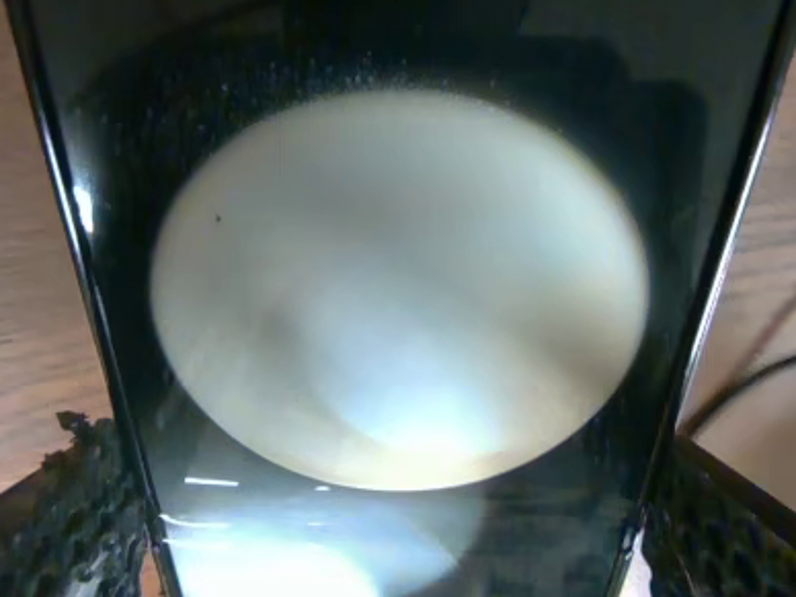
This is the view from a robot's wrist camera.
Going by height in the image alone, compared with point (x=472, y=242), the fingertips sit lower.
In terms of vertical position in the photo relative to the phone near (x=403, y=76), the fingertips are further down.
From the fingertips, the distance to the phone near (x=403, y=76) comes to 0.057 m.
